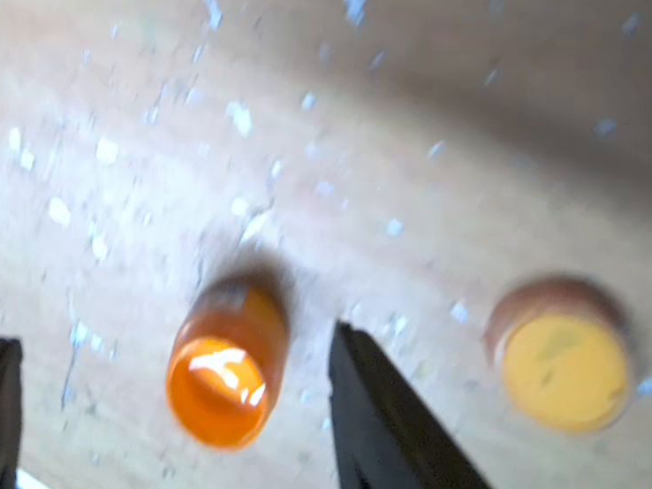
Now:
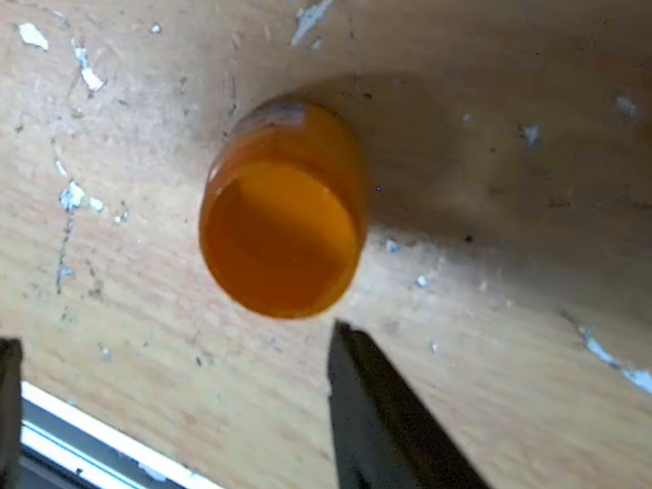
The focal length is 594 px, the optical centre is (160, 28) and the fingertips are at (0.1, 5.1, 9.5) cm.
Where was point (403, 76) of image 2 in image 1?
[315, 274]
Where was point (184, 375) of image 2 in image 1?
[153, 482]
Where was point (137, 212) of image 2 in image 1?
[126, 351]
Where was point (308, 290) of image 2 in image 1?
[234, 431]
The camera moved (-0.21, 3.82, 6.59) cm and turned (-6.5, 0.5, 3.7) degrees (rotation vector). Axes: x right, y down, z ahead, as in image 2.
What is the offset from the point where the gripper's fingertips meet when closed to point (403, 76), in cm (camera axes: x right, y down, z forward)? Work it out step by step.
Match in image 1: (315, 274)
Lens distortion: small, but non-square pixels can throw off triangulation
Estimated depth ~ 13.1 cm
Right of the camera = (x - centre x) * depth / focal length = (403 - 160) * 13.1 / 594 = 5.4 cm
Down from the camera = (y - centre y) * depth / focal length = (76 - 28) * 13.1 / 594 = 1.1 cm
From the fingertips = (right, down, depth) - fingertips = (5.4, 1.1, 13.1) - (0.1, 5.1, 9.5) = (5.3, -4.0, 3.6) cm
Between the fingers? no
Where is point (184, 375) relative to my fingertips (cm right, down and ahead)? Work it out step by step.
Match in image 1: (153, 482)
Lens distortion: small, but non-square pixels can throw off triangulation
Estimated depth ~ 15.8 cm
Right of the camera ~ 0.6 cm
Down from the camera ~ 8.6 cm
From the fingertips = (right, down, depth) - fingertips = (0.6, 8.6, 15.8) - (0.1, 5.1, 9.5) = (0.5, 3.5, 6.3) cm
Between the fingers? no
